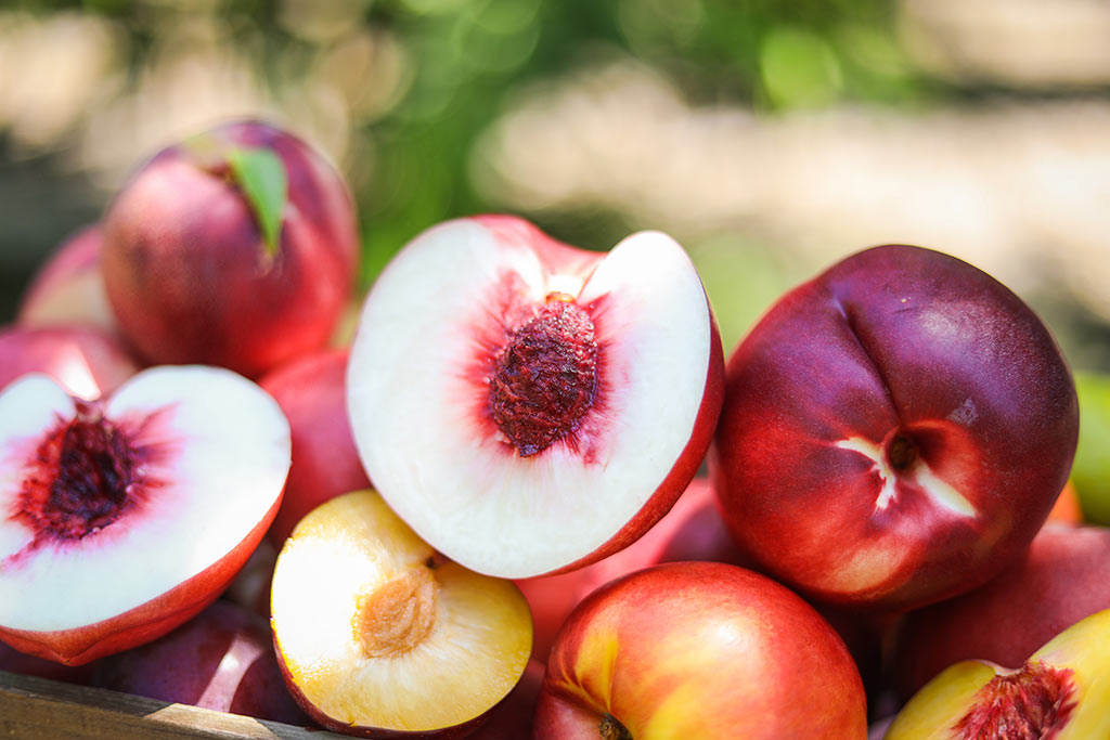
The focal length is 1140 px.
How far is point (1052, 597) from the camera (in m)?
0.214
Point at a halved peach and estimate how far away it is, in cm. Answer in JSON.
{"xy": [534, 393], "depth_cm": 21.8}
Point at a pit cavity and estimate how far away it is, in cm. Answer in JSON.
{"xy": [545, 376], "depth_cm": 21.7}
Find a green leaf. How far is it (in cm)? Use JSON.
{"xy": [262, 190], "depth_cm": 27.1}
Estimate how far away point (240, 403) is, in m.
0.235
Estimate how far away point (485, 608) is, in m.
0.215
